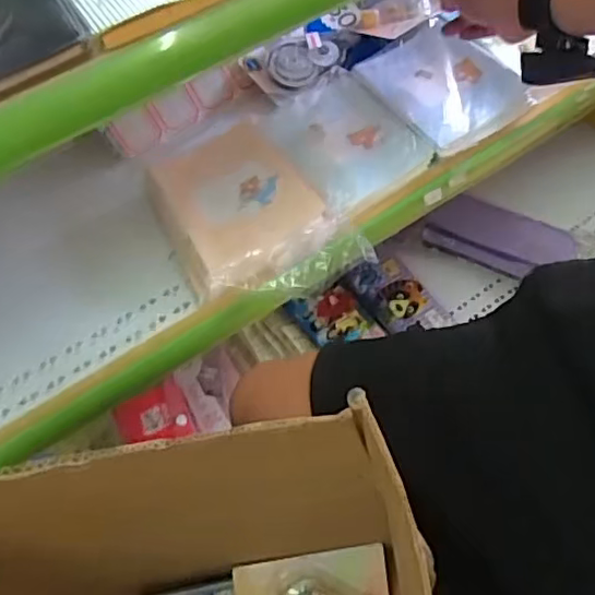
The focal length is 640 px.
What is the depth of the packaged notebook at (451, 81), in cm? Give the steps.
Edges: (402, 40), (495, 132)
Actual size ≈ 14.8 cm
Size in the image = sqrt((495 - 402)^2 + (132 - 40)^2) = 131 px
Depth = focal length * actual size / size in the image = 640 * 14.8 / 131 = 72.3 cm
